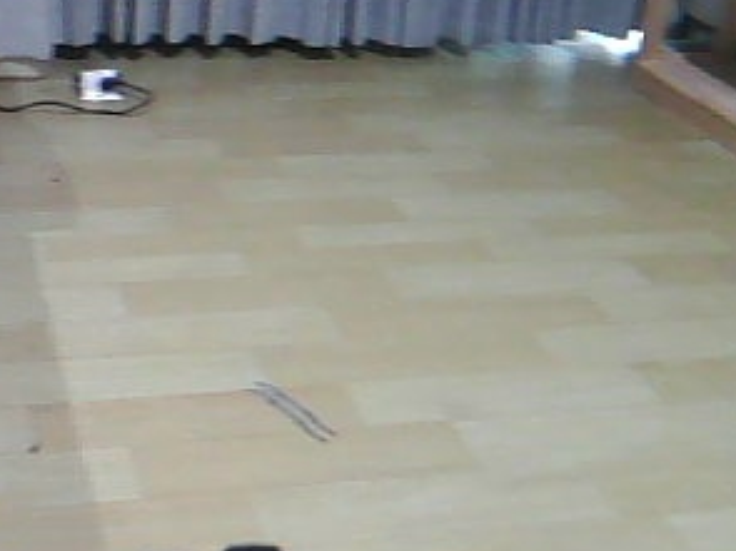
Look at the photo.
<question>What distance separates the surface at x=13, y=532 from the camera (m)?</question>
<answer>Looks like 1.514 m.</answer>
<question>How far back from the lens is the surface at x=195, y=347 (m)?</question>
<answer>The camera is 1.990 m from the surface at x=195, y=347.</answer>
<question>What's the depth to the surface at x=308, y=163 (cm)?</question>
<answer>Somewhere near 276.9 cm.</answer>
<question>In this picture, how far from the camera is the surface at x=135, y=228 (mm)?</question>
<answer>The camera is 2373 mm from the surface at x=135, y=228.</answer>
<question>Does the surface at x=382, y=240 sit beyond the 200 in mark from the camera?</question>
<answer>no</answer>
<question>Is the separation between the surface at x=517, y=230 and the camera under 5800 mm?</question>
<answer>yes</answer>
